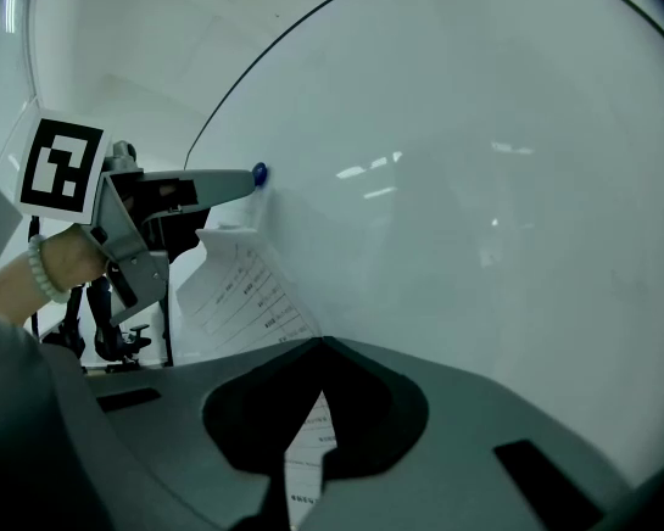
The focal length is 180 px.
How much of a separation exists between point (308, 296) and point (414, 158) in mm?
118

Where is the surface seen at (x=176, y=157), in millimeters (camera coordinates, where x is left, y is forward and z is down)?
(2237, 1858, -1506)

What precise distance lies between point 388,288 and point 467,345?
5.0 centimetres

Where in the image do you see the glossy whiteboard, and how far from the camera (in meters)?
[479, 182], 0.075 meters

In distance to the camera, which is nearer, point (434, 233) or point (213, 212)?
point (434, 233)

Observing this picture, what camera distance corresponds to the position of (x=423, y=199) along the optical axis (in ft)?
0.30

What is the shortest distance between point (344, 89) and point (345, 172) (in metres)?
0.10

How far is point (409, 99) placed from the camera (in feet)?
0.31

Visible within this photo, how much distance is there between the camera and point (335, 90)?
133 mm

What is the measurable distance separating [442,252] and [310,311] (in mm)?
98

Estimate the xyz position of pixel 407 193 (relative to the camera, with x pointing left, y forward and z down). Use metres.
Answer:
(-0.044, 0.098, -0.041)

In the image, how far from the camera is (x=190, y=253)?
337mm

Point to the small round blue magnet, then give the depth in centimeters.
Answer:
(261, 172), 17.8 centimeters

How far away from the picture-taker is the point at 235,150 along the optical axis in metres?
0.25

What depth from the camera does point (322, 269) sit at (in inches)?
5.05

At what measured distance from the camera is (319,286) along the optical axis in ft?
0.42

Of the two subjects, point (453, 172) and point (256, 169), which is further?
point (256, 169)

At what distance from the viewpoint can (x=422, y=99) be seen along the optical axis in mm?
90

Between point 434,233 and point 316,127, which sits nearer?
point 434,233
